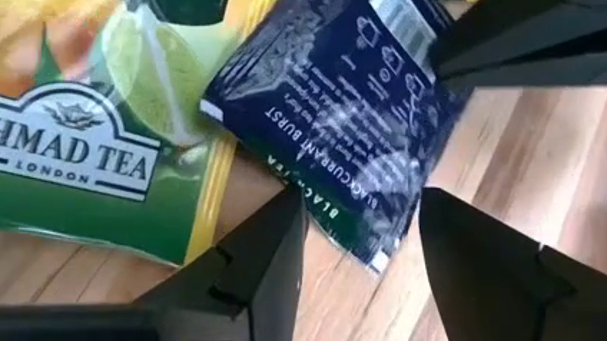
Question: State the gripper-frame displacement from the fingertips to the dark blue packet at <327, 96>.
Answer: 1.0 centimeters to the left, 2.7 centimeters up and 0.3 centimeters back.

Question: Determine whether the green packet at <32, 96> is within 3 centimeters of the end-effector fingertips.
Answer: No.

